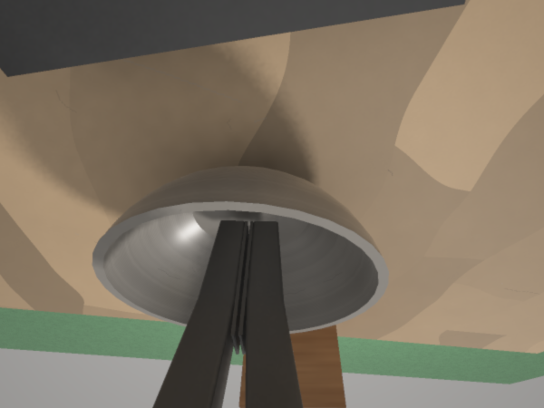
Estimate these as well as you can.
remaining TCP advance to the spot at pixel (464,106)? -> 0.009 m
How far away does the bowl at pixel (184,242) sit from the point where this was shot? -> 0.117 m
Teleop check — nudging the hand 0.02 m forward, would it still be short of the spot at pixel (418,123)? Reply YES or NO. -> NO
